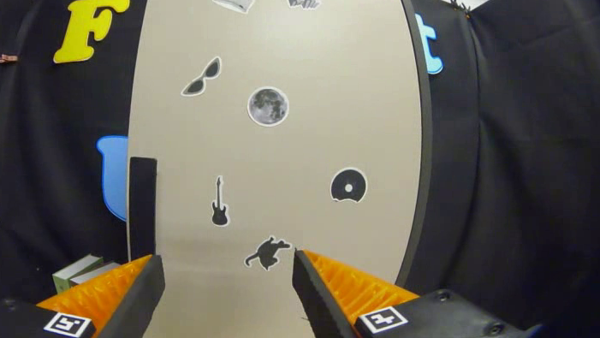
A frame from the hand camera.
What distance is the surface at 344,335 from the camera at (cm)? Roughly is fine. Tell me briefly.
From the lens, the surface at 344,335 is about 8 cm away.
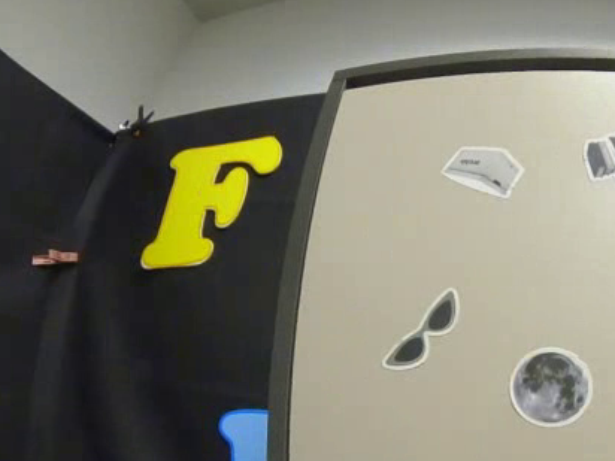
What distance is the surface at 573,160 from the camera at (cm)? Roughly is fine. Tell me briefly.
From the lens, the surface at 573,160 is about 27 cm away.
